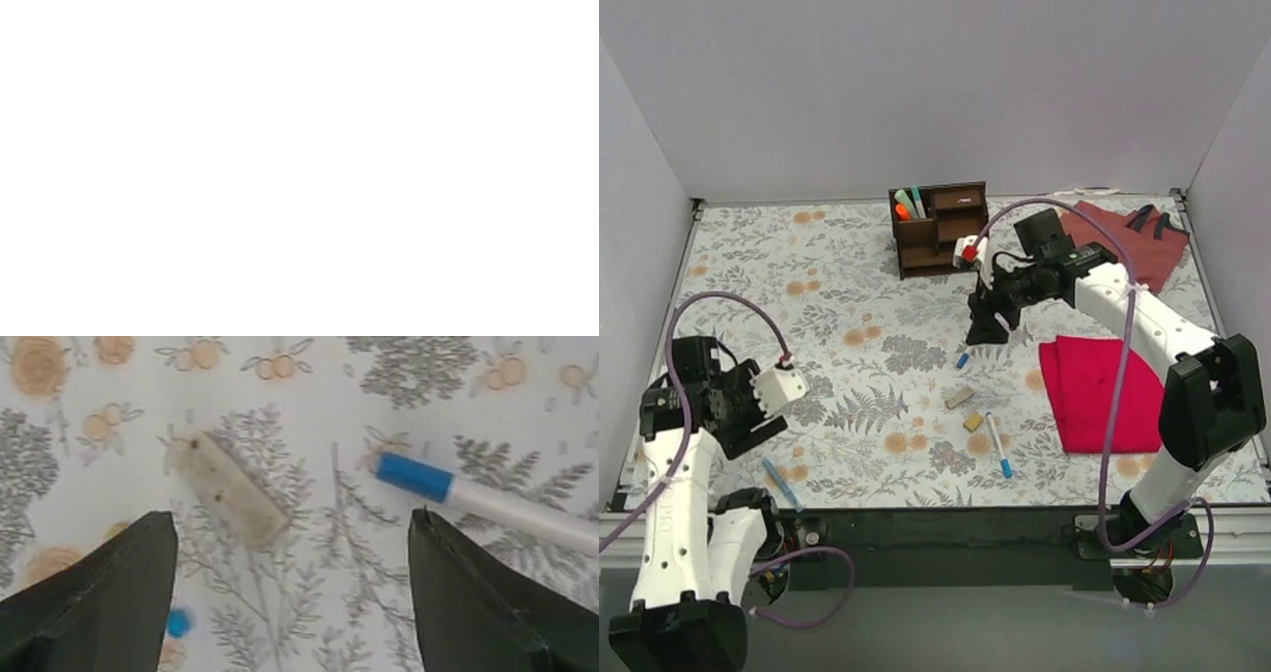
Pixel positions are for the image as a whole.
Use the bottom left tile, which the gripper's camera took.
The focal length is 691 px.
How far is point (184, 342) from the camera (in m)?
0.31
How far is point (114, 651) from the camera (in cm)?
10.0
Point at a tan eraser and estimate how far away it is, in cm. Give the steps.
Location: (232, 487)
Edge pixels: (208, 507), (245, 471)
Span in the image = sqrt((245 - 208)^2 + (507 - 471)^2) = 52 px
Actual span ≈ 2.2 cm
Depth = focal length * actual span / span in the image = 691 * 2.2 / 52 = 29.2 cm
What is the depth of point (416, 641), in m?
0.29
